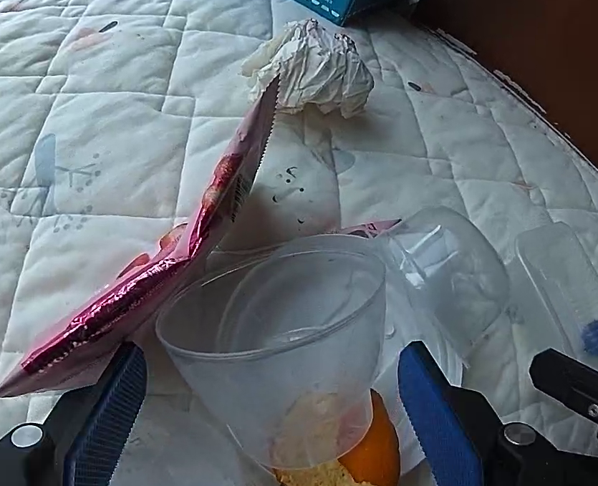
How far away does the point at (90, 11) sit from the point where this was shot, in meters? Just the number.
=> 0.245
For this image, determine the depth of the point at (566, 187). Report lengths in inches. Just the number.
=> 11.3
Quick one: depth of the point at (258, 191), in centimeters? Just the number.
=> 20.6
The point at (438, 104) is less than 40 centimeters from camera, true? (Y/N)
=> Y
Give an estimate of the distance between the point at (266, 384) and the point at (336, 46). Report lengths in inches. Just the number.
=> 6.6
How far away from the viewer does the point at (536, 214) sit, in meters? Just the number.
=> 0.259
